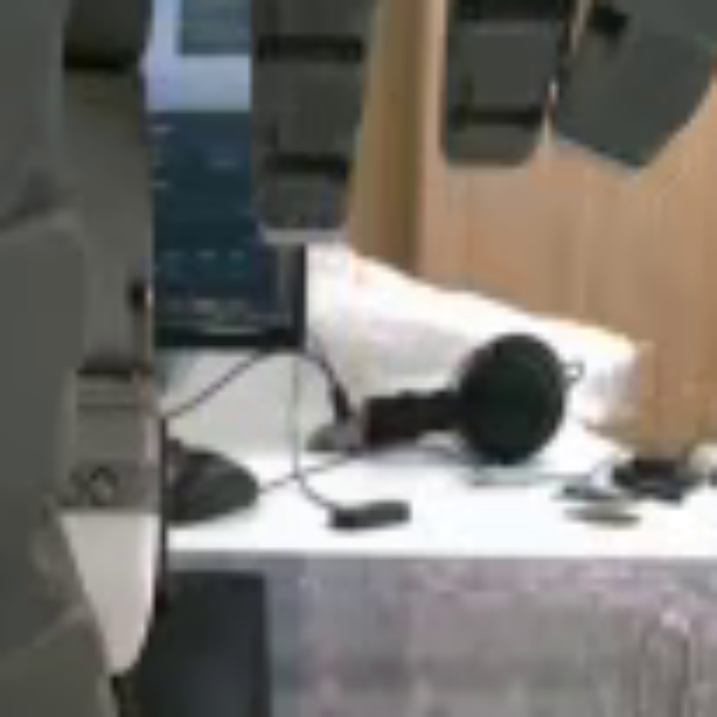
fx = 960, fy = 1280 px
range to point (560, 643) (cm) = 28.1
camera-to-point (344, 274) distance (cm) = 105.3
Euclidean distance point (344, 274) to point (414, 261) (cm) = 150.6
point (407, 17) behind point (435, 504) (depth) (cm) = 194.2
depth of point (163, 52) (cm) = 99.7
